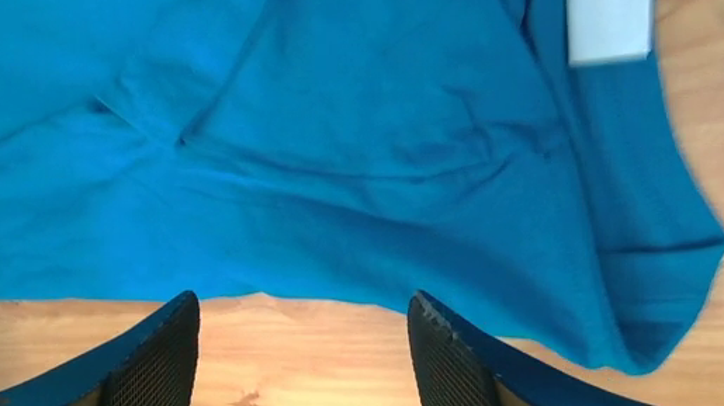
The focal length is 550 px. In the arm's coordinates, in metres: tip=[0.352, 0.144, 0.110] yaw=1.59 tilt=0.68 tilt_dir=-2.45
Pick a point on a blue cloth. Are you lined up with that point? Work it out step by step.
Blue cloth: pixel (312, 97)
Spot straight below the gripper: (404, 215)
Offset right in the image ≈ -0.041 m
Offset up in the image ≈ 0.045 m
Image right, in the arm's axes = (cos(yaw), sin(yaw)) = (cos(1.59), sin(1.59)) = (-0.019, 1.000)
Image up, in the arm's axes = (-sin(yaw), cos(yaw)) = (-1.000, -0.019)
Move = offset right × image right + offset up × image up = -0.041 × (-0.019, 1.000) + 0.045 × (-1.000, -0.019) = (-0.044, -0.042) m
New position = tip + move = (0.352, 0.144) + (-0.044, -0.042) = (0.308, 0.102) m
Distance to move = √((-0.044)² + (-0.042)²) = 0.061 m
Lined up (within 0.02 m)? 0.061 ≥ 0.02, so no
